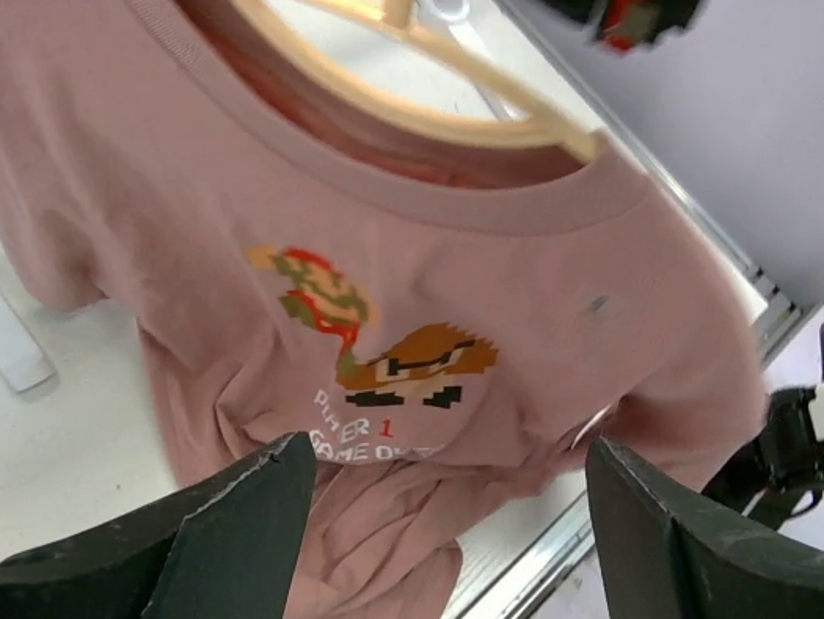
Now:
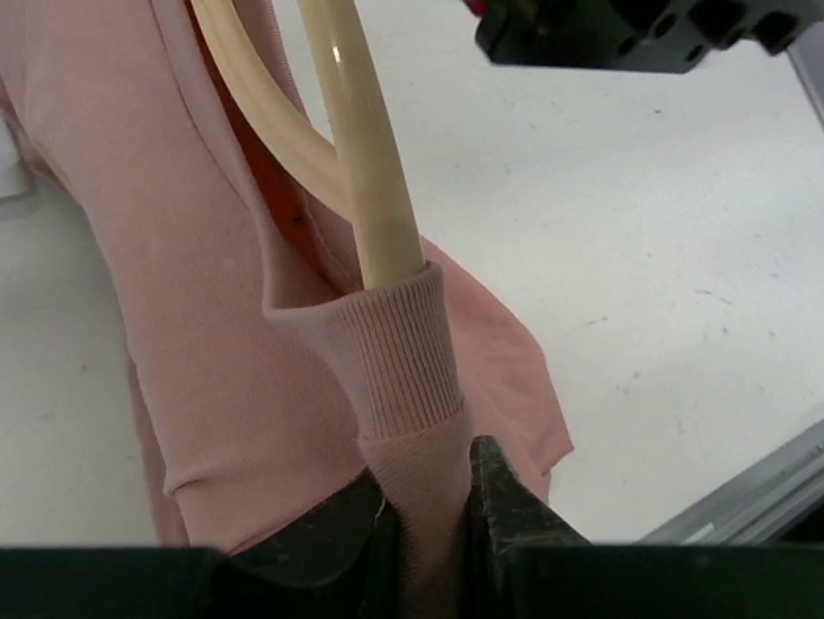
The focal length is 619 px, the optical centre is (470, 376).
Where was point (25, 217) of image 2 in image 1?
[55, 391]
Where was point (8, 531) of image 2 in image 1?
hidden
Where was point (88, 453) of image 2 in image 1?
hidden
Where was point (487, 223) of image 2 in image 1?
hidden
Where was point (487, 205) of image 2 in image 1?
hidden
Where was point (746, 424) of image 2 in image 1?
hidden
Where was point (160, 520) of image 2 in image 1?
hidden
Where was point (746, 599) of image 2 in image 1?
on the gripper
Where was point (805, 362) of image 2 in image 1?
hidden
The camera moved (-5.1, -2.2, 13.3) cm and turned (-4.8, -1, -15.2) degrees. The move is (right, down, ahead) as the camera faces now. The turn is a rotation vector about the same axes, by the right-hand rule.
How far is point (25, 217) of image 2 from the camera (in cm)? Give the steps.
Same point in image 1: (55, 391)
Lens distortion: small
Without the rotation = (55, 391) rotated by (4.8, 1, 15.2) degrees = (84, 232)
Parallax in x = 84 - 25 = 59 px
Pixels from centre = 84 - 470 = -386 px
Depth = (focal length · move right - pixels from centre · move ahead) / parallax = (619 · (-5.1) - (-386) · 13.3) / 59 = (-3156.9 - (-5133.8)) / 59 = 1976.9 / 59 = 33.5 cm
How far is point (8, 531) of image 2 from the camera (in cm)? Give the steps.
Same point in image 1: hidden, so can't triangulate
Depth by eye ≈ 31.0 cm
